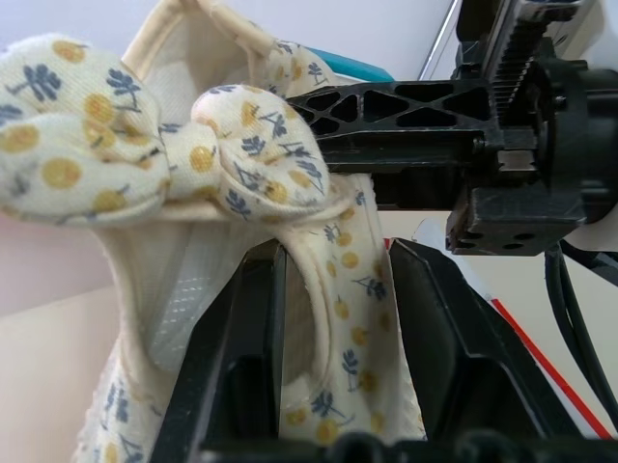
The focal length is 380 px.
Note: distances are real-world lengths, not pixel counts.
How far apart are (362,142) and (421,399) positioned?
61 mm

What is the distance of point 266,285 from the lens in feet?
0.231

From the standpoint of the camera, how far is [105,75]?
0.064 m

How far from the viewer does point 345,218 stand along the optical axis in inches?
4.06

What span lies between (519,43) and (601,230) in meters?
0.056

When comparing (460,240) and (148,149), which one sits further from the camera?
(460,240)

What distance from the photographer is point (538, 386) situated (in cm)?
6.1

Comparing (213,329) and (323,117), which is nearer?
(213,329)

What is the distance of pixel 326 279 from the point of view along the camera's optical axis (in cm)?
9.0

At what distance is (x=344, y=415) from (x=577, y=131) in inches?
3.55

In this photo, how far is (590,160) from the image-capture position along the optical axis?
95mm

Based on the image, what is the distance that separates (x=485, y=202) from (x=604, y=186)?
3.0 centimetres

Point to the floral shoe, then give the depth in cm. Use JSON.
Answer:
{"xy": [242, 184], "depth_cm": 7.3}

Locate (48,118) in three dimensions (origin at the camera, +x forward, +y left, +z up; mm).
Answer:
(57, 40, 18)

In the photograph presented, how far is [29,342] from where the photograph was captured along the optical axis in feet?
0.670

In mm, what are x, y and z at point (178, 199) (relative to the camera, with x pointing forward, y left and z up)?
(71, 24, 7)

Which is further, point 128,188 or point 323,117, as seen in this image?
point 323,117

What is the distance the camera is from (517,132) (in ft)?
0.312
